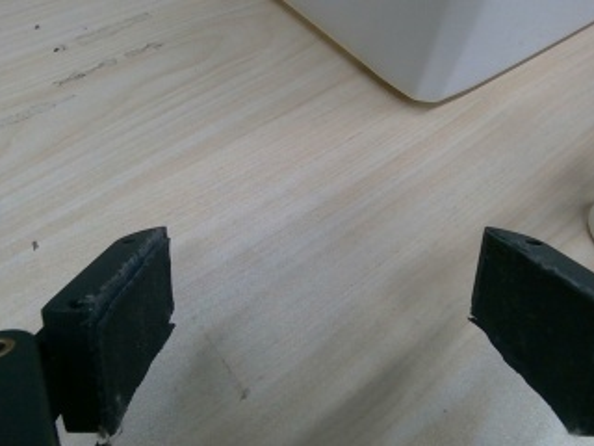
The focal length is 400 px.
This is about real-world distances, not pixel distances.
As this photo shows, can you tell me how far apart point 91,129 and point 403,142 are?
127mm

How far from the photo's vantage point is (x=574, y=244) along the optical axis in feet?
0.47

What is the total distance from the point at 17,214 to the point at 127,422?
0.275 ft

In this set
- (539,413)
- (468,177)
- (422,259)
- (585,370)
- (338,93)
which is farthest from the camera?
(338,93)

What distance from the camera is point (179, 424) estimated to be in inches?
4.18

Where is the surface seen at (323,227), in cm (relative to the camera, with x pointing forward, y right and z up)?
(14.1, 0.9, -0.2)

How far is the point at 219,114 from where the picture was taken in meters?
0.17

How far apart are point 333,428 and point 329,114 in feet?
0.39

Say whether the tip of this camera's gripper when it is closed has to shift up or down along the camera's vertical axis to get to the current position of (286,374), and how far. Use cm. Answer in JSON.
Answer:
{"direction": "down", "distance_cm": 3.6}

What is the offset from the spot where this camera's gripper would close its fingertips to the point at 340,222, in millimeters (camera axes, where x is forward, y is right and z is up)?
(29, 8, 8)

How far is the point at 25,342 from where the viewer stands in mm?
60

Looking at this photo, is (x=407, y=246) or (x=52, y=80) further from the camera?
(x=52, y=80)

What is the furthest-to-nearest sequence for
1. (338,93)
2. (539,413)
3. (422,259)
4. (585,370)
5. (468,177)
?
(338,93) > (468,177) > (422,259) > (539,413) > (585,370)

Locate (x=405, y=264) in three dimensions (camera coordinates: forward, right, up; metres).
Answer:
(0.135, 0.036, -0.014)

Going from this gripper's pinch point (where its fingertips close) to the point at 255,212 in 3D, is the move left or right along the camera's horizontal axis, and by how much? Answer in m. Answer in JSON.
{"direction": "left", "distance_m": 0.022}

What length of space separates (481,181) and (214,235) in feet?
0.34

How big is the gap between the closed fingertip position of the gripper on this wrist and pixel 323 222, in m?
0.03

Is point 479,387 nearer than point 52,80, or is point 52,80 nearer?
point 479,387

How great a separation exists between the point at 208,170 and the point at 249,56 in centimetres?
7.1

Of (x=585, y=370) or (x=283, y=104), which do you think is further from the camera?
(x=283, y=104)

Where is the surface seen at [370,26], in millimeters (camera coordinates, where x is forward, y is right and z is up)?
(162, 29, 79)

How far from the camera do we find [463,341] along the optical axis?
0.401 feet

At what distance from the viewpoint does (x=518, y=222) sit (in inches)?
5.78

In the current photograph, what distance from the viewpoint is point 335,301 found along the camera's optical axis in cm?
12.7

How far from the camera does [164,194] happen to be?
5.74 inches

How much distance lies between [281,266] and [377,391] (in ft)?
0.15

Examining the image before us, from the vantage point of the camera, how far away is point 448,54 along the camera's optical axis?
0.492ft
